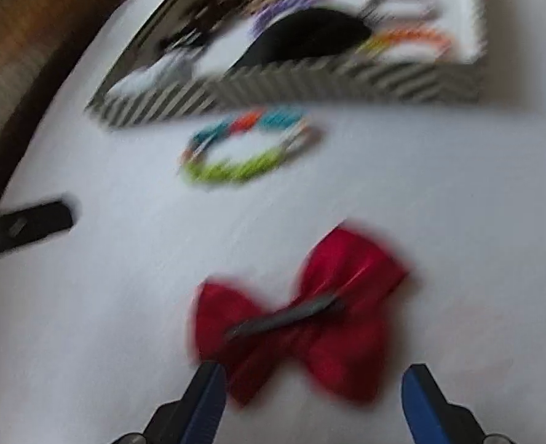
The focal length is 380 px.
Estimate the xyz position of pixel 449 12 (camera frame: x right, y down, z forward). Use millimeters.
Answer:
(134, -174, 245)

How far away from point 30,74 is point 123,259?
1.712 ft

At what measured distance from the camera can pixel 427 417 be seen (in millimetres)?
82

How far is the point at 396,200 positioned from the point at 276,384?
109mm

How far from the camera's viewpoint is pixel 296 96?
9.51 inches

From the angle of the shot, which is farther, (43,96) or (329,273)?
(43,96)

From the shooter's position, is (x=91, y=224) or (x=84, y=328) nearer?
(x=84, y=328)

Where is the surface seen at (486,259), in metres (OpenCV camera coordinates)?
(0.098, 0.015, 0.154)

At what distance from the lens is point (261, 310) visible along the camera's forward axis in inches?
6.93

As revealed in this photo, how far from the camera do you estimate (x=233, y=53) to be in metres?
0.317

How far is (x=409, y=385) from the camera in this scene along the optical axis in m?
0.101

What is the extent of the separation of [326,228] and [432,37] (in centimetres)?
16.6

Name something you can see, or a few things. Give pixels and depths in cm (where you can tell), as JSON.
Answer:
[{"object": "bracelet", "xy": [246, 149]}, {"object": "red bow", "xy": [302, 309], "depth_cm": 15.6}, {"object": "box", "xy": [302, 88], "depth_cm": 23.3}]

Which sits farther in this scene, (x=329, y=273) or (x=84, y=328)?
(x=84, y=328)

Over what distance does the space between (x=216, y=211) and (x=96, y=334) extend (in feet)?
0.385

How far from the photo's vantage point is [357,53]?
0.252m

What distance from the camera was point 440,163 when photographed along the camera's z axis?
187mm

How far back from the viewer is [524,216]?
0.509ft
